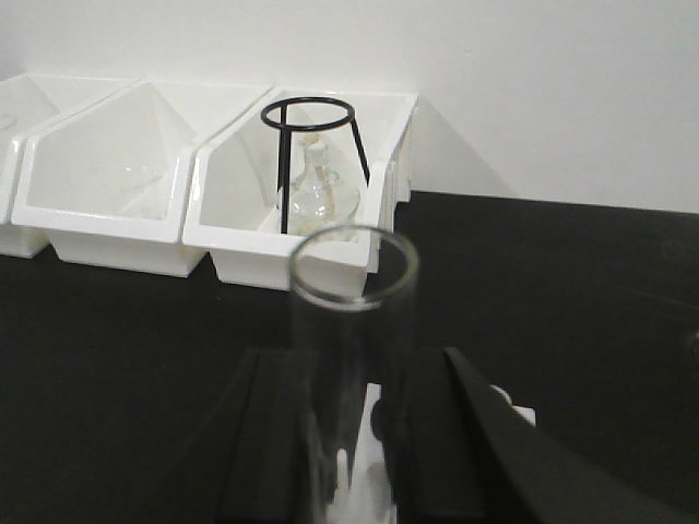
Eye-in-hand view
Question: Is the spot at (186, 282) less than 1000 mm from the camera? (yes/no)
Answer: yes

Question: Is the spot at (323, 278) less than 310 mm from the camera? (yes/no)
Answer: no

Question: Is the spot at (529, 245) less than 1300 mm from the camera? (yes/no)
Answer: yes

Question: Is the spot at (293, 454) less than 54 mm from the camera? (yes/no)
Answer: no

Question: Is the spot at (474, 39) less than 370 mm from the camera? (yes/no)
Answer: no

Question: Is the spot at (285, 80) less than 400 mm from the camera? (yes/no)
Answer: no

